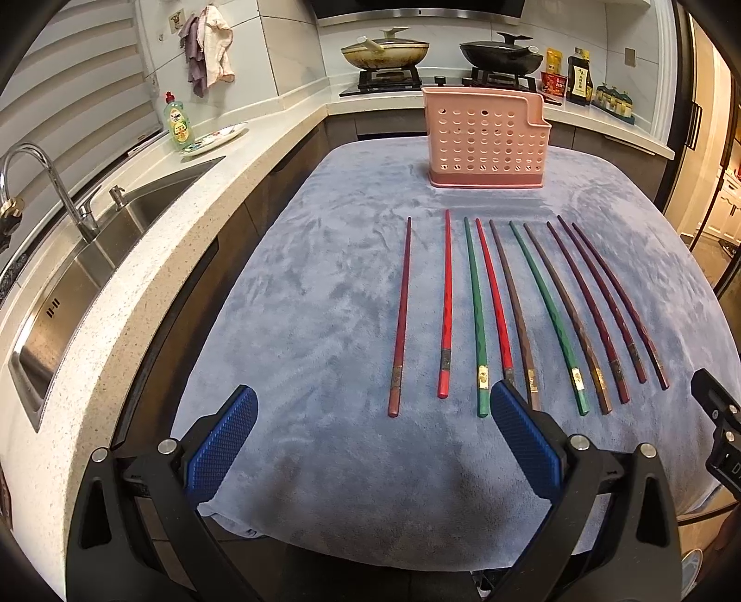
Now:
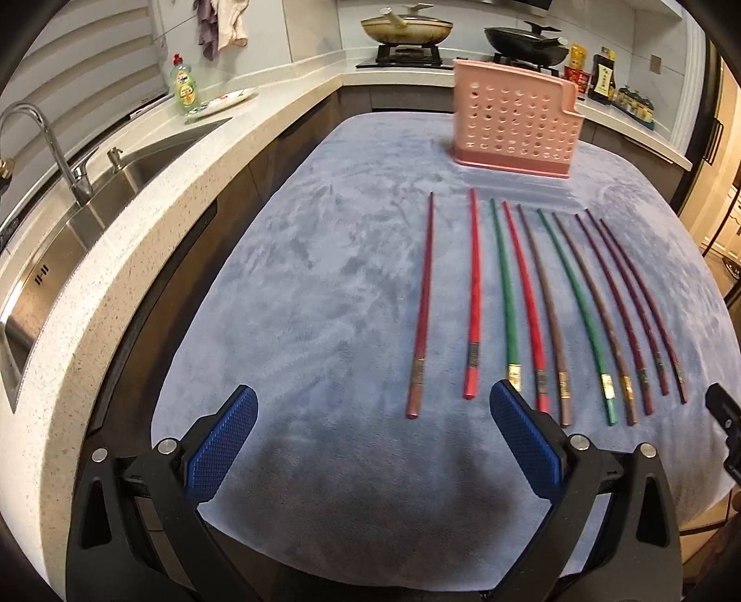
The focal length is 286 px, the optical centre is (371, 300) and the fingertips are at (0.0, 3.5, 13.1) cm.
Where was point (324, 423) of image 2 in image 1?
[319, 424]
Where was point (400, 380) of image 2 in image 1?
[382, 385]
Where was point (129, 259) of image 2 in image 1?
[145, 293]
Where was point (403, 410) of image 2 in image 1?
[385, 410]
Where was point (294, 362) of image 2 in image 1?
[293, 376]
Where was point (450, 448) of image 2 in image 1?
[428, 441]
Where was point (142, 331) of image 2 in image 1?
[158, 357]
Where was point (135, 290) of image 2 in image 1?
[151, 321]
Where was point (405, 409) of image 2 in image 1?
[387, 409]
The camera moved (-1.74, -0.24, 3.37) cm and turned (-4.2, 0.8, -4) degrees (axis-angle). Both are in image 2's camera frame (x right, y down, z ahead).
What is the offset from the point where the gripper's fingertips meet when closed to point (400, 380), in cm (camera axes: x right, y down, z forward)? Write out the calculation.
Match in image 1: (382, 385)
Lens distortion: small
Corrected for the turn = (382, 385) rotated by (4.2, -0.8, 4) degrees = (373, 363)
Disparity in x = 373 - 400 = -27 px
Pixels from centre = 373 - 371 = 2 px
Depth = (focal length · move right - pixels from centre · move ahead) / disparity = (286 · (-1.74) - 2 · 3.37) / (-27) = (-497.64 - 6.74) / (-27) = -504.38 / (-27) = 18.7 cm
Right of the camera ≈ 1.9 cm
Down from the camera ≈ 5.4 cm
Offset = (right, down, depth) - fingertips = (1.9, 5.4, 18.7) - (0.0, 3.5, 13.1) = (1.9, 1.9, 5.6) cm
Is that point where the fingertips would close? no
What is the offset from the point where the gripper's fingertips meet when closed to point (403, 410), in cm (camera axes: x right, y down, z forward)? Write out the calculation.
Match in image 1: (385, 410)
Lens distortion: small
Corrected for the turn = (385, 410) rotated by (4.2, -0.8, 4) degrees = (374, 387)
Disparity in x = 374 - 403 = -29 px
Pixels from centre = 374 - 371 = 3 px
Depth = (focal length · move right - pixels from centre · move ahead) / disparity = (286 · (-1.74) - 3 · 3.37) / (-29) = (-497.64 - 10.11) / (-29) = -507.75 / (-29) = 17.5 cm
Right of the camera ≈ 2.1 cm
Down from the camera ≈ 7.2 cm
Offset = (right, down, depth) - fingertips = (2.1, 7.2, 17.5) - (0.0, 3.5, 13.1) = (2.1, 3.7, 4.4) cm
Is that point where the fingertips would close? no
